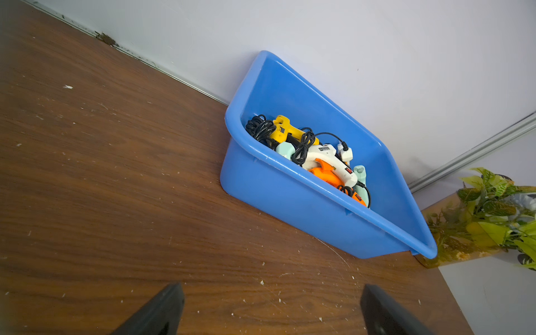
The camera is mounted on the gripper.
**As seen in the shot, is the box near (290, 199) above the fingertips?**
Yes.

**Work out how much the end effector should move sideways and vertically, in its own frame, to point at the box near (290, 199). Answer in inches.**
Shift 1.3 inches to the right and 2.3 inches down.

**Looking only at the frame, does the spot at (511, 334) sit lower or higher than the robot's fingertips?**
The spot at (511, 334) is lower in the frame.

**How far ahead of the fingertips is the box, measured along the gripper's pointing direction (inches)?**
I'd say 6.6 inches.

